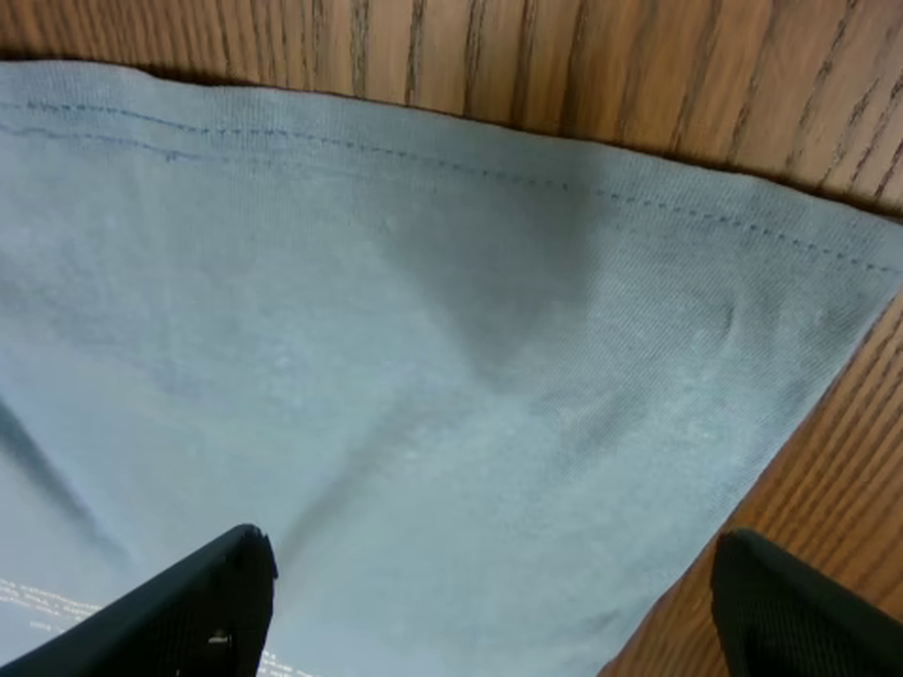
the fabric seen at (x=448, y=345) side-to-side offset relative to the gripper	0.4 inches to the left.
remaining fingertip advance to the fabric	2.5 inches.
